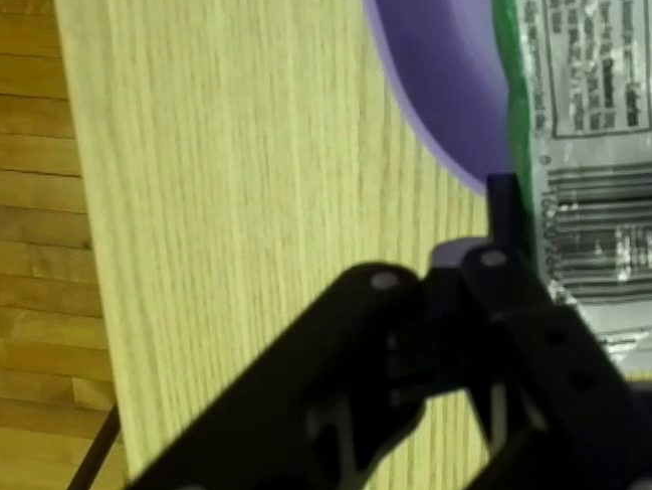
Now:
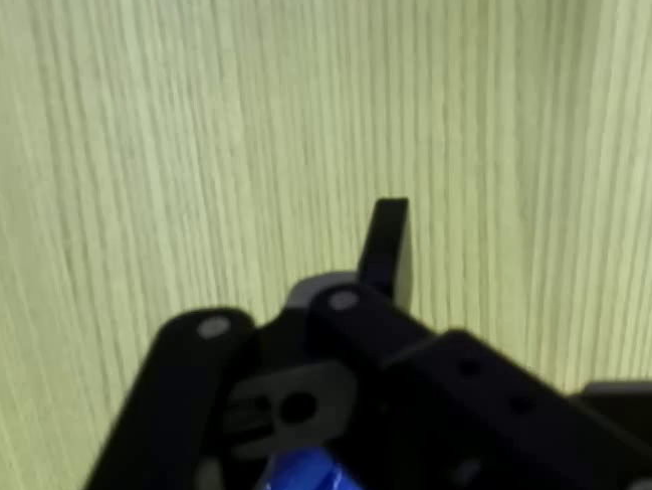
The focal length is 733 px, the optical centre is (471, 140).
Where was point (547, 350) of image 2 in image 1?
out of view
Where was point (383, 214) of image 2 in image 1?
on the gripper
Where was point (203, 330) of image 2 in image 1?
on the gripper
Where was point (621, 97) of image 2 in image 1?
out of view
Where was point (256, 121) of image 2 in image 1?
hidden
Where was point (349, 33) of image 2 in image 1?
out of view
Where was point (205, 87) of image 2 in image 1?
hidden
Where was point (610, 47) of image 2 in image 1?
out of view
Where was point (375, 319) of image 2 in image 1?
on the gripper
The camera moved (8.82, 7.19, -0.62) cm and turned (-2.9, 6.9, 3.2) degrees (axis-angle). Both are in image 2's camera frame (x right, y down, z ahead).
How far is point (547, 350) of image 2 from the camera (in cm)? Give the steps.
Same point in image 1: out of view, so can't triangulate
Depth by eye ≈ 28.9 cm
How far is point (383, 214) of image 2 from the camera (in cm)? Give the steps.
Same point in image 1: it moves with the camera, so can't triangulate
Depth by eye ≈ 14.7 cm
